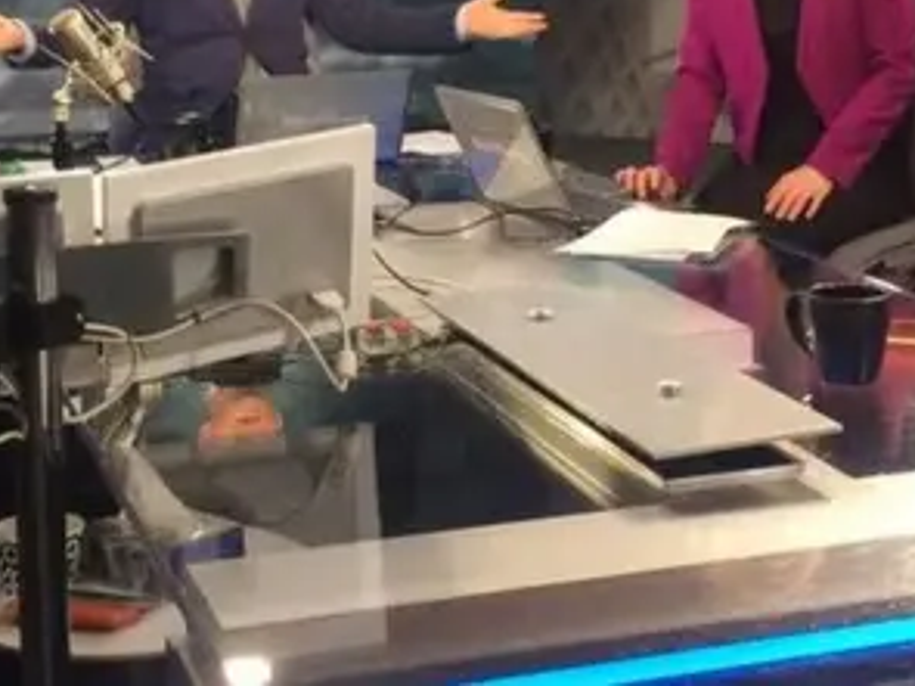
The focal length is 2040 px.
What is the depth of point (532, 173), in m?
3.04
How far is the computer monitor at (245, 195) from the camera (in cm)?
189.2
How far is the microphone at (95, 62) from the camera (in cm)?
321.9
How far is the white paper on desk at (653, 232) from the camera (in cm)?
281.2
